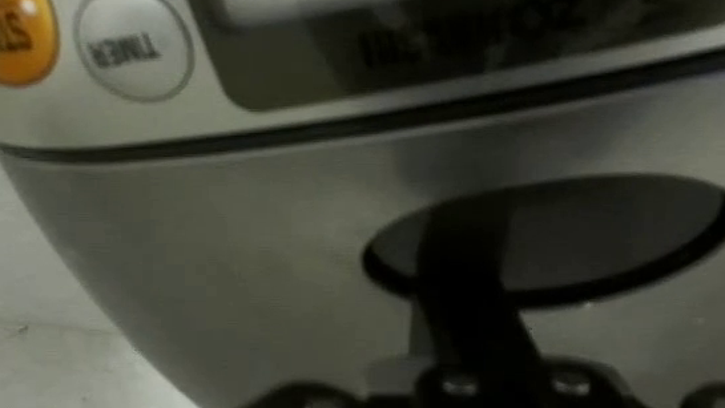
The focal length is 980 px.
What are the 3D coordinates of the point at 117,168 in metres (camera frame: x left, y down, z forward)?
(0.041, -0.006, 0.162)

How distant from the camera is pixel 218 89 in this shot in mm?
146

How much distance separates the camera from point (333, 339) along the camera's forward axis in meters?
0.191

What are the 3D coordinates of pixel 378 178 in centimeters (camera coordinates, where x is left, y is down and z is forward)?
(-0.2, -0.4, 15.6)

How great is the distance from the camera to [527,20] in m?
0.137

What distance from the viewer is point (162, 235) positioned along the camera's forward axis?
173mm

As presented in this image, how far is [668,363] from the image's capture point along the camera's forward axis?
19.8cm

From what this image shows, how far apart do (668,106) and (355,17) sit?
4.7cm

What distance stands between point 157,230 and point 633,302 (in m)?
0.087

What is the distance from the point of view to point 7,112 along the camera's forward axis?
16.4cm

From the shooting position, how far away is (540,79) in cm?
14.1

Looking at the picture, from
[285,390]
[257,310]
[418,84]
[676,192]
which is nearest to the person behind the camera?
[285,390]

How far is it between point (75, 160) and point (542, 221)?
80mm

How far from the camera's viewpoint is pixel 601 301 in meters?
0.181

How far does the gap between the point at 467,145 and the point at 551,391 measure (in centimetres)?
4.0

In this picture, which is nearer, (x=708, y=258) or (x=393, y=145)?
(x=393, y=145)

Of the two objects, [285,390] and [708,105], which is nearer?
[285,390]

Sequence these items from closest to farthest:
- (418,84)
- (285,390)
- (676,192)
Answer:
(285,390) → (418,84) → (676,192)

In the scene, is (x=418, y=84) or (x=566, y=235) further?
(x=566, y=235)

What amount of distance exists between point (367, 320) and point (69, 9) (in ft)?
0.263

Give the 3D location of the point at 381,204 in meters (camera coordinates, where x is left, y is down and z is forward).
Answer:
(-0.003, 0.000, 0.160)

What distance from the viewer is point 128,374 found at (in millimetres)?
734
